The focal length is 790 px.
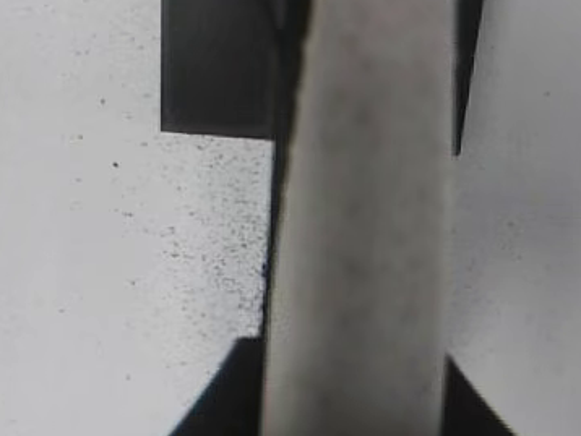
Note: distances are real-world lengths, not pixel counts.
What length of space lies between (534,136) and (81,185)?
0.123m

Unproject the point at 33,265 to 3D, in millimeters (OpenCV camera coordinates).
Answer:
(-71, 13, 228)

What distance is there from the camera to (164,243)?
0.740 feet

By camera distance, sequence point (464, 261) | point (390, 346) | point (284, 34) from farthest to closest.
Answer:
point (464, 261) > point (284, 34) > point (390, 346)

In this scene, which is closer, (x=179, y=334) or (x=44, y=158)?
(x=44, y=158)

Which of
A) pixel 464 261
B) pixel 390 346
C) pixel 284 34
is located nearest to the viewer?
pixel 390 346

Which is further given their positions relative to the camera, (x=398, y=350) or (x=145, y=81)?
(x=145, y=81)

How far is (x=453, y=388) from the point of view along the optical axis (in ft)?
0.318

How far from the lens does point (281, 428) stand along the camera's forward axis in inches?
3.07

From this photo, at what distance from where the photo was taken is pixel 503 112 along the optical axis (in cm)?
21.1

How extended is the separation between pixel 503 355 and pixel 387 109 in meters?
0.189

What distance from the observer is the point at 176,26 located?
200mm

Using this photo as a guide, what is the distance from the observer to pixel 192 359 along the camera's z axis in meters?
0.239

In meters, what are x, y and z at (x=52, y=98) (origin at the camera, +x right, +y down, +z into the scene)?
(-0.060, -0.031, 0.210)

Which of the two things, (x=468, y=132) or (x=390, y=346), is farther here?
(x=468, y=132)

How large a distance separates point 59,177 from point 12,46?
0.035 meters

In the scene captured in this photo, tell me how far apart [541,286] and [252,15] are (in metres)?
0.113

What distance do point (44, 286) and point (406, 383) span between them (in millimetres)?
175

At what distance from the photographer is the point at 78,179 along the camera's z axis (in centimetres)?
21.8

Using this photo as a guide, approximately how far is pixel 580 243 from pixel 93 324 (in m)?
0.143

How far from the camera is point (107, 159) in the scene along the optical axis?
0.709ft

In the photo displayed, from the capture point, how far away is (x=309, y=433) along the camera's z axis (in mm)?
76

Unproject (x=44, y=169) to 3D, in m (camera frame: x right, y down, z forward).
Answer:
(-0.065, -0.013, 0.217)
